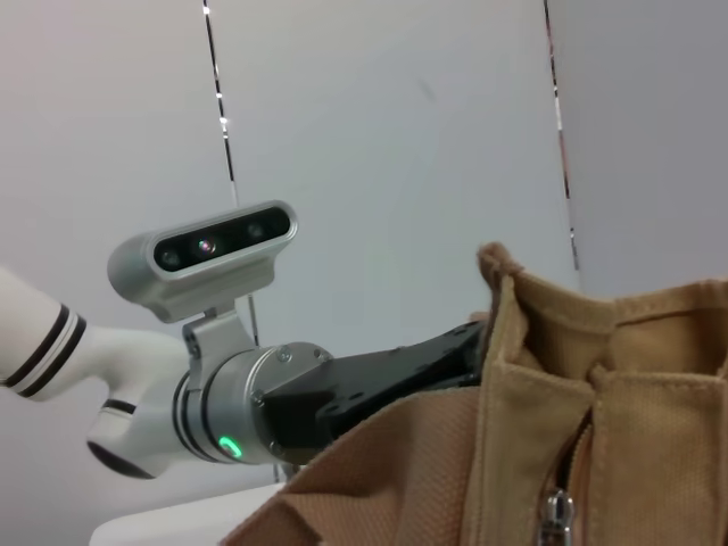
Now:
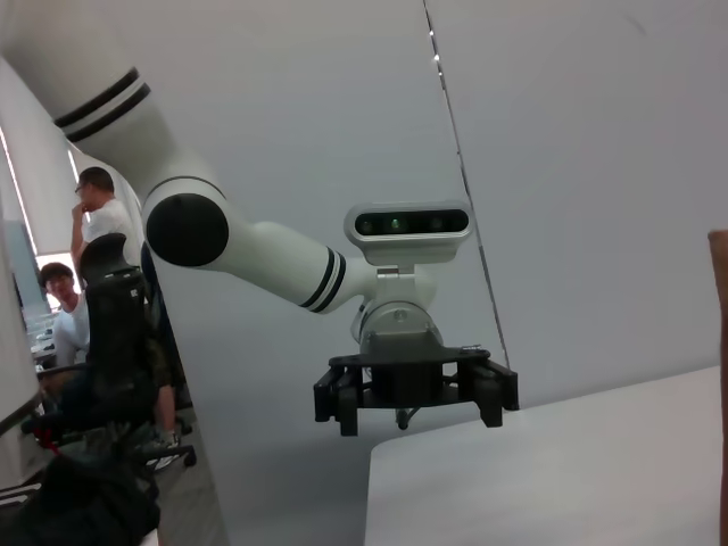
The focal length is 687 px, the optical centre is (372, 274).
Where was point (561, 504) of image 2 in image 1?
out of view
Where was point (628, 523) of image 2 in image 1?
out of view
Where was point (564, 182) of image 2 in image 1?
[342, 237]
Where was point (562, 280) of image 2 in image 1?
[332, 341]
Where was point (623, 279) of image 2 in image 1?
[394, 344]
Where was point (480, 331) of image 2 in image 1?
hidden
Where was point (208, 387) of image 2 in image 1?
out of view
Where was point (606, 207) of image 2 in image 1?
[383, 268]
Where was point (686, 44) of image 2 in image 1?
[468, 115]
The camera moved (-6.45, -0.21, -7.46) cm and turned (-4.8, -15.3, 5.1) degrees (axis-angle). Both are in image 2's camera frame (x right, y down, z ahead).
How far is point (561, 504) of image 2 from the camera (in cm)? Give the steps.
Match in image 1: out of view, so can't triangulate
Depth ≈ 59.3 cm
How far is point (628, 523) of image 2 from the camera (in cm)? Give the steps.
Match in image 1: out of view, so can't triangulate
Depth ≈ 53.7 cm
